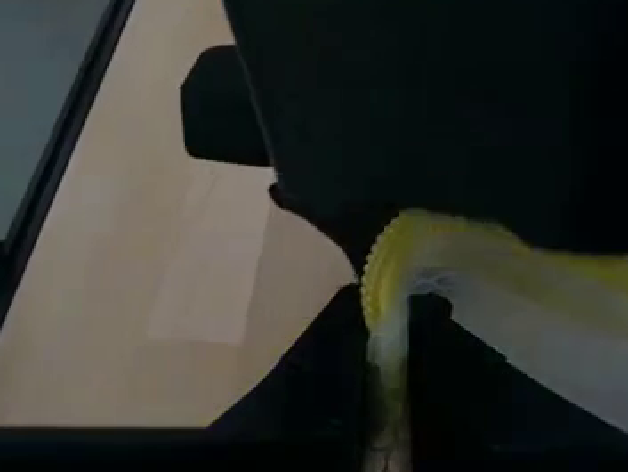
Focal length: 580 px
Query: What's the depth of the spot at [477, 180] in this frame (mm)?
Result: 61 mm
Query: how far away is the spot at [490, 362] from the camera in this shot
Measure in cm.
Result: 7 cm
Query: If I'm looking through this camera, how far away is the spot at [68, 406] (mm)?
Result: 226 mm
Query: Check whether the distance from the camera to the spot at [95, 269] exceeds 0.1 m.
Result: yes
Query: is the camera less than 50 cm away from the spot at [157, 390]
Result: yes
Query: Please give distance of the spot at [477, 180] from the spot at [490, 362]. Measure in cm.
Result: 3 cm
